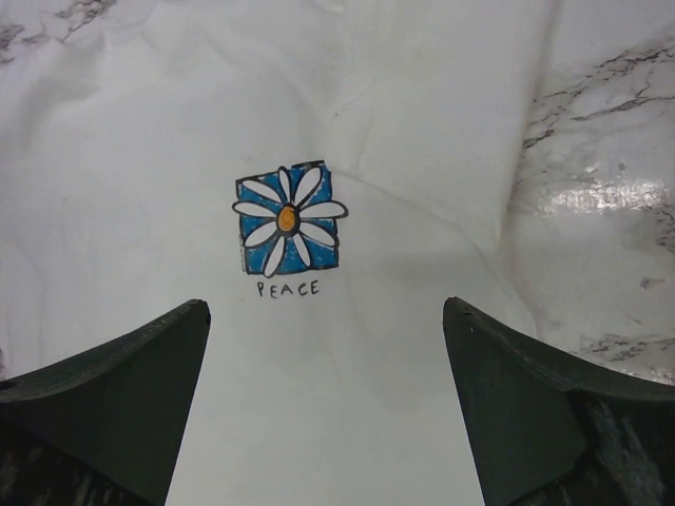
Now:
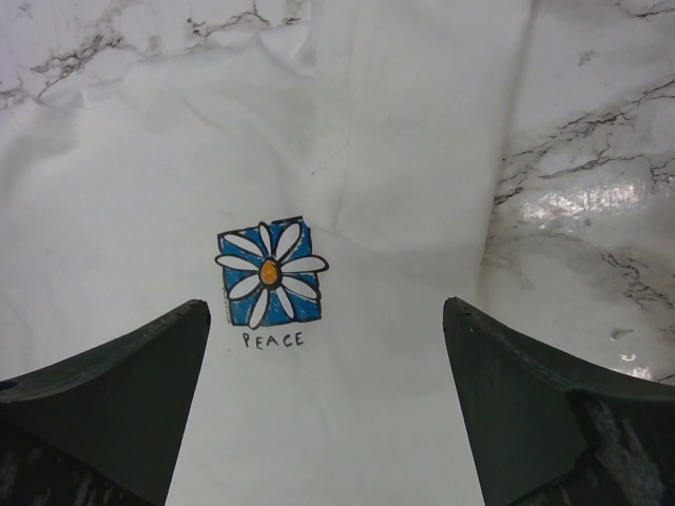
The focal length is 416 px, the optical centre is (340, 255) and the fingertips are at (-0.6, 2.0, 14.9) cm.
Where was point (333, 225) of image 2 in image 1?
[354, 169]
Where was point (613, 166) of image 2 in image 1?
[652, 106]
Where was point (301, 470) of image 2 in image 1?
[311, 425]
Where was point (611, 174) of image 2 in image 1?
[649, 115]
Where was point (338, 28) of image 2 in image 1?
out of view
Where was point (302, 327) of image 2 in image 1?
[318, 275]
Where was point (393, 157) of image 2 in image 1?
[420, 98]
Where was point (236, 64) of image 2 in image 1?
[263, 1]
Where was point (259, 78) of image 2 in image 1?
[286, 14]
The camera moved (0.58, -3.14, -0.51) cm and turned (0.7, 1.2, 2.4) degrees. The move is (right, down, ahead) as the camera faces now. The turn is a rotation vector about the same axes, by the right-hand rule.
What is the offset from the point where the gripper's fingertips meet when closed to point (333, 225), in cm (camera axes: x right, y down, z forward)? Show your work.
In image 1: (354, 169)
Lens distortion: small
With the camera's turn undone = (354, 169) rotated by (-0.7, -1.2, -2.4) degrees = (342, 174)
Shift in y = 174 - 225 = -51 px
Pixels from centre = 174 - 255 = -81 px
Depth = (focal length × move down - pixels from centre × move ahead) / shift = (416 × (-3.14) - (-81) × (-0.51)) / (-51) = (-1306.24 - 41.31) / (-51) = -1347.55 / (-51) = 26.4 cm
Right of the camera = (x - centre x) × depth / focal length = (333 - 340) × 26.4 / 416 = -0.4 cm
Down from the camera = (y - centre y) × depth / focal length = (225 - 255) × 26.4 / 416 = -1.9 cm
From the fingertips = (right, down, depth) - fingertips = (-0.4, -1.9, 26.4) - (-0.6, 2.0, 14.9) = (0.2, -3.9, 11.5) cm
Between the fingers? no
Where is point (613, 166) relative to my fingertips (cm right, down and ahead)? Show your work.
In image 1: (652, 106)
Lens distortion: small
With the camera's turn undone = (652, 106) rotated by (-0.7, -1.2, -2.4) degrees = (631, 101)
Shift in y = 101 - 166 = -65 px
Pixels from centre = 101 - 255 = -154 px
Depth = (focal length × move down - pixels from centre × move ahead) / shift = (416 × (-3.14) - (-154) × (-0.51)) / (-65) = (-1306.24 - 78.54) / (-65) = -1384.78 / (-65) = 21.3 cm
Right of the camera ≈ 14.2 cm
Down from the camera ≈ -4.7 cm
From the fingertips = (right, down, depth) - fingertips = (14.2, -4.7, 21.3) - (-0.6, 2.0, 14.9) = (14.8, -6.7, 6.4) cm
Between the fingers? no
